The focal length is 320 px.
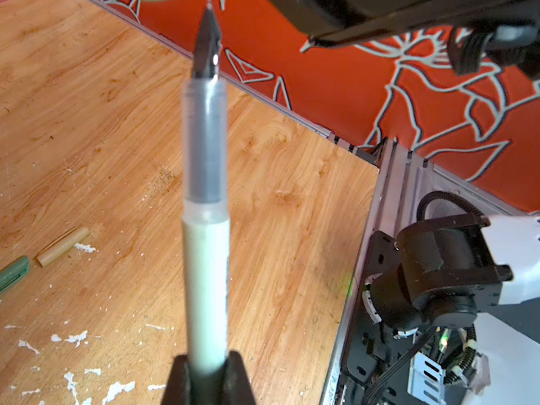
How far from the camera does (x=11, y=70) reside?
16.25 inches

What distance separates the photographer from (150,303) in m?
0.334

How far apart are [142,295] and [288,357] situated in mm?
168

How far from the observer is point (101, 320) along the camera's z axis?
12.00 inches

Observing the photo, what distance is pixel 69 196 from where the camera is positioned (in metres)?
0.353

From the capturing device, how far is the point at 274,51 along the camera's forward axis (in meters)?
0.619

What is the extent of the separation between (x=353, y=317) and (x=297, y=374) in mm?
102

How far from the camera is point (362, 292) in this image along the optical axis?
444mm

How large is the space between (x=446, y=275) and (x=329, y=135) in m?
0.344

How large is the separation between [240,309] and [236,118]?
0.296 metres

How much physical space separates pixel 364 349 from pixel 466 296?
0.121m

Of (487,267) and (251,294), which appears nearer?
(487,267)

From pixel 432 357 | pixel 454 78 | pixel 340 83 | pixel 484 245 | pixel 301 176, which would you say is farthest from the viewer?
pixel 340 83

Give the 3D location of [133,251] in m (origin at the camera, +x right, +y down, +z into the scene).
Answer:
(-0.158, 0.054, 0.353)

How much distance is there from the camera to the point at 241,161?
0.492 metres

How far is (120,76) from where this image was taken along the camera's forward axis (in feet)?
1.606

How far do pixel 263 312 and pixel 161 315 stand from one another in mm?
117

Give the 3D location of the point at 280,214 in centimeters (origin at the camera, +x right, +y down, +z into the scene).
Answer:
(1.0, 1.5, 46.7)

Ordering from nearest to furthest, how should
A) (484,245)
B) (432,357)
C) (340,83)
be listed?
(484,245)
(432,357)
(340,83)

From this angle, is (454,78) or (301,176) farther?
(454,78)

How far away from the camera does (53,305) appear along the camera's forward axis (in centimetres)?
29.2

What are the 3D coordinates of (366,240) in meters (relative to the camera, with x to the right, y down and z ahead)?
(0.129, 0.049, 0.504)

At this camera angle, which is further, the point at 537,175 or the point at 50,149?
the point at 537,175
